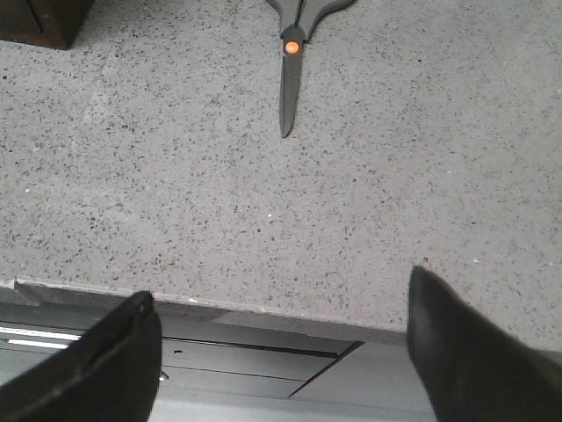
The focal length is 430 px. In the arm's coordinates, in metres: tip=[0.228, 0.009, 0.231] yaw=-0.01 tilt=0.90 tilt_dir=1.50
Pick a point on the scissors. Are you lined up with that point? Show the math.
Scissors: pixel (299, 15)
Spot straight below the gripper: (271, 386)
Gap right in the picture: about 0.022 m
Gap up in the picture: about 0.276 m
Picture right, in the arm's axes = (cos(yaw), sin(yaw)) = (cos(-0.01), sin(-0.01)) = (1.000, -0.010)
Picture up, in the arm's axes = (-sin(yaw), cos(yaw)) = (0.010, 1.000)
Move = gap right * picture right + gap up * picture up = 0.022 * (1.000, -0.010) + 0.276 * (0.010, 1.000) = (0.025, 0.276) m
New position = tip + move = (0.228, 0.009) + (0.025, 0.276) = (0.253, 0.285) m
Length of the move = sqrt(0.025^2 + 0.276^2) = 0.277 m
Lined up (within 0.02 m)? 0.277 >= 0.02, so no
